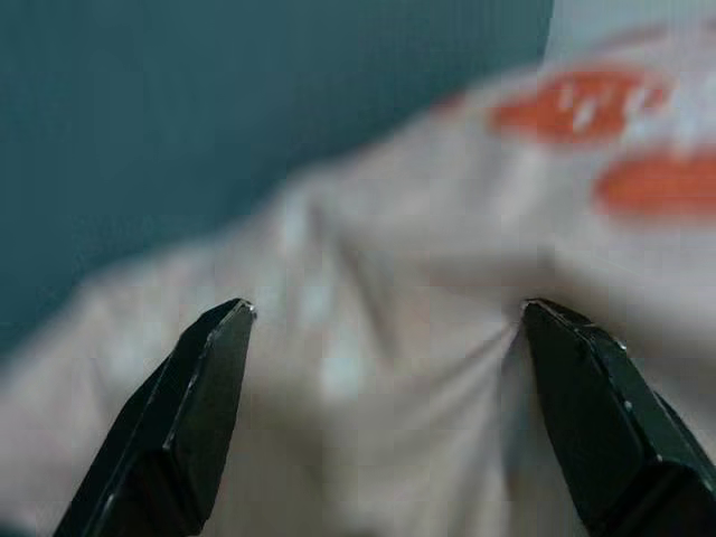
The scene depth at the surface at (x=260, y=368) is 11.5 cm.
In this photo, of the surface at (x=553, y=285) and the surface at (x=196, y=483), the one closer to the camera is the surface at (x=196, y=483).
From the viewpoint of this photo, the surface at (x=153, y=410) is 7.3 cm away.
Out of the surface at (x=506, y=521) and the surface at (x=523, y=192), closest to the camera is the surface at (x=506, y=521).
In this image, the depth of the surface at (x=680, y=290) is roughly 9.3 cm.
